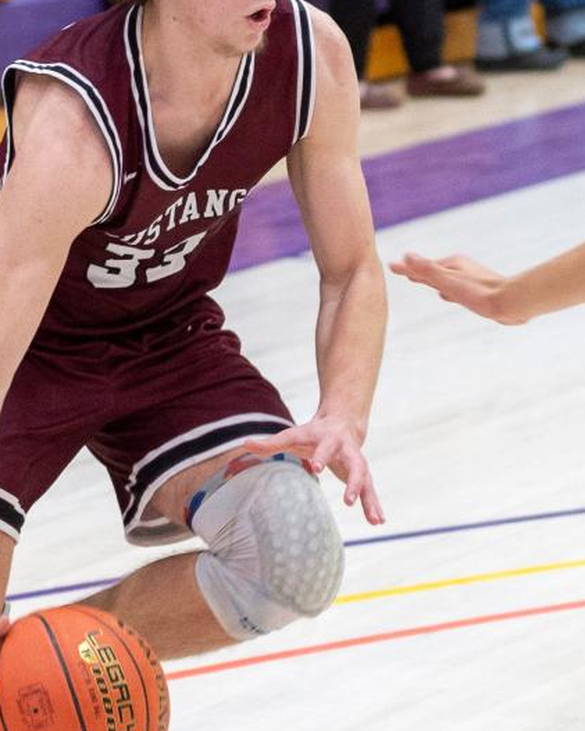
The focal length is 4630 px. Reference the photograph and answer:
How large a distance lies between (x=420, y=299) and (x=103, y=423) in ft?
19.4

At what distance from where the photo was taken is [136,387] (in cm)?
630

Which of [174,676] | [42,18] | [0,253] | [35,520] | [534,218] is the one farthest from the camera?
[42,18]

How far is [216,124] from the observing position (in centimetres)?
588

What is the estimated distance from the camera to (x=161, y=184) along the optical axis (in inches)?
229

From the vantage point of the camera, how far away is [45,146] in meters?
5.56

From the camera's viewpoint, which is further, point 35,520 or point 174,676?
point 35,520

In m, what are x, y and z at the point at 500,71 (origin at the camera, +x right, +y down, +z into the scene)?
(0.85, -1.20, 18.98)

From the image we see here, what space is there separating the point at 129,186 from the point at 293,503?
46 cm

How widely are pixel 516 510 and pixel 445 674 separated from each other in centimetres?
154

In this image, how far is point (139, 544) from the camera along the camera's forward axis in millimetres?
6478

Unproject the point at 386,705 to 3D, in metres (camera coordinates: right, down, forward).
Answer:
(0.15, 0.52, 7.14)

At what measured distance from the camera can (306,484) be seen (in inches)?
235

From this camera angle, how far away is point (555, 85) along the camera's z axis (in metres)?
18.2

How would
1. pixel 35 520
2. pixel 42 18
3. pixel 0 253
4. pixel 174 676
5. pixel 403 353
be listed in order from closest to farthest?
pixel 0 253
pixel 174 676
pixel 35 520
pixel 403 353
pixel 42 18

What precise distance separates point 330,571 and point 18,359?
0.67m

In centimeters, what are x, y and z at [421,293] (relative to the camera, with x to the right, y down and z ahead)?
(34, -19, 1229)

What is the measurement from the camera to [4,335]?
213 inches

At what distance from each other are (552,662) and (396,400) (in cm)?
303

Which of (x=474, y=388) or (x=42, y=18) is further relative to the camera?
(x=42, y=18)

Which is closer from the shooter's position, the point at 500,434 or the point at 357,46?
the point at 500,434

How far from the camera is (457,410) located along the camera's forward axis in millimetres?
10209

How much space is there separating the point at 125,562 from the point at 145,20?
2904 mm
